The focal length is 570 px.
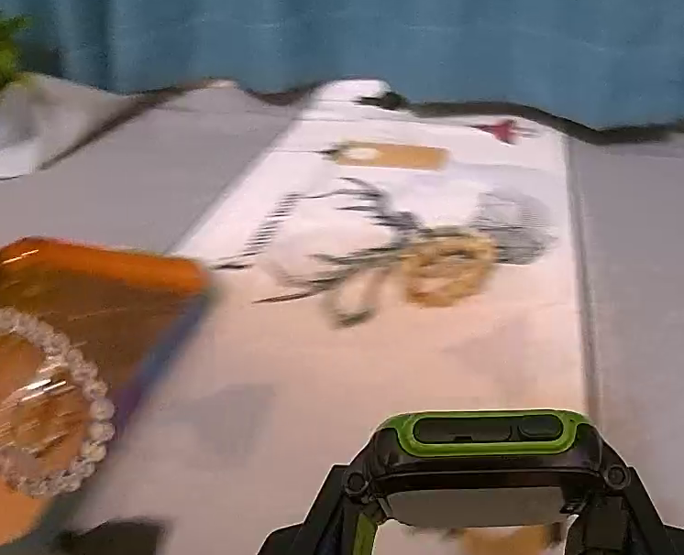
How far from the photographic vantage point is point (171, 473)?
277mm

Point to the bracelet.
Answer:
(42, 408)

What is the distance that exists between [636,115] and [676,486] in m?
0.442

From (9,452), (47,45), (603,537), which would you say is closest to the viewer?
(603,537)

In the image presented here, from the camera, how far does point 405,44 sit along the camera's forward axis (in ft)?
1.987

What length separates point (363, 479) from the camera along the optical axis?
10.0 centimetres

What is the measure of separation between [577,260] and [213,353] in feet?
0.875

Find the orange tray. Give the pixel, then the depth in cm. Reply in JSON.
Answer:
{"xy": [103, 293], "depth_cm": 41.8}

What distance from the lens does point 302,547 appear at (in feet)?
0.286

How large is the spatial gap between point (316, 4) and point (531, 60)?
27.6 cm

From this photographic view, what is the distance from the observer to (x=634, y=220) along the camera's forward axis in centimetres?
43.6

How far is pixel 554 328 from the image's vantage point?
335 mm

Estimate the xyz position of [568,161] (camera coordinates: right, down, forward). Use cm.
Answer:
(22.6, -12.3, 53.5)

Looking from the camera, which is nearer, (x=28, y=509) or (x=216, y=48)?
(x=28, y=509)

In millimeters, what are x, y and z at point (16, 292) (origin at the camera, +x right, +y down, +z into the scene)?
(-291, 6, 438)

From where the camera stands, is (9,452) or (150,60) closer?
(9,452)

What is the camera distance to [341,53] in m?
0.693

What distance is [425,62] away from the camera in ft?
1.966

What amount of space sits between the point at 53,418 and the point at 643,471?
34.3cm
